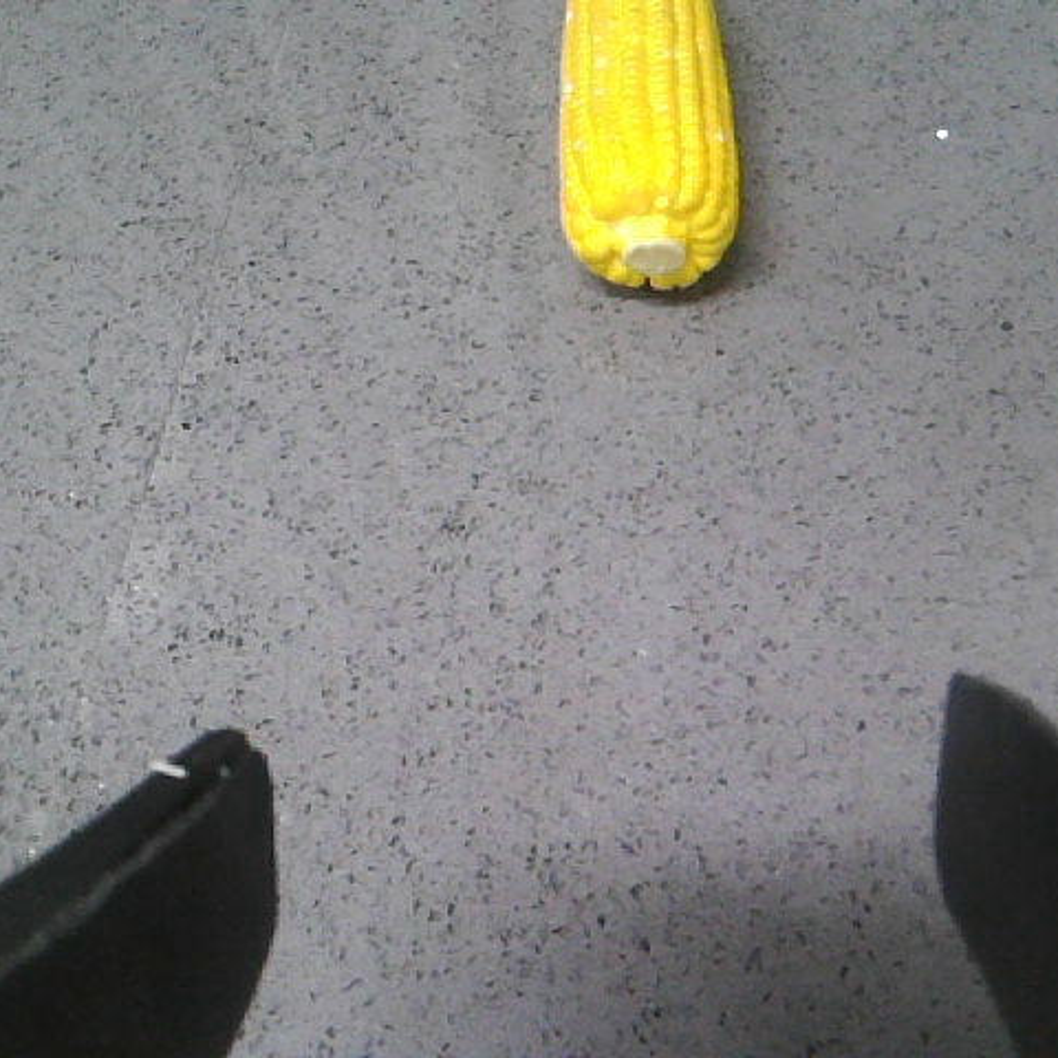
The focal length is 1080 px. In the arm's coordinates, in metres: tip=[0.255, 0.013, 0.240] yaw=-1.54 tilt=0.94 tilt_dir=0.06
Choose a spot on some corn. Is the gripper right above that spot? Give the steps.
Corn: pixel (646, 133)
Where the gripper would land: (647, 1005)
Gap right in the picture ≈ 0.009 m
Gap up in the picture ≈ 0.209 m
Picture right, in the arm's axes = (cos(yaw), sin(yaw)) = (cos(-1.54), sin(-1.54)) = (0.031, -1.000)
Picture up, in the arm's axes = (-sin(yaw), cos(yaw)) = (1.000, 0.031)
Move = gap right × picture right + gap up × picture up = 0.009 × (0.031, -1.000) + 0.209 × (1.000, 0.031) = (0.209, -0.003) m
Goal = tip + move = (0.255, 0.013) + (0.209, -0.003) = (0.464, 0.010) m
Length of the move = √(0.209² + (-0.003)²) = 0.209 m
Lined up (within 0.02 m)? 0.209 ≥ 0.02, so no
